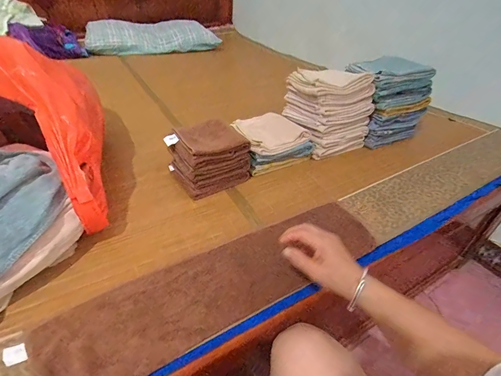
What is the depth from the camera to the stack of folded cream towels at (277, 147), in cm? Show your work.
Edges: (250, 166), (313, 144)
Real size parallel to the image plane: about 17.6 cm
Size in the image = sqrt((313 - 250)^2 + (166 - 144)^2) = 67 px
Focal length: about 290 px
Depth = focal length * real size / size in the image = 290 * 17.6 / 67 = 76.2 cm
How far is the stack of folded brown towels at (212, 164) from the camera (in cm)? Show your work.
Edges: (169, 169), (250, 142)
Real size parallel to the image plane: about 19.9 cm
Size in the image = sqrt((250 - 169)^2 + (169 - 142)^2) = 85 px
Depth = focal length * real size / size in the image = 290 * 19.9 / 85 = 67.9 cm
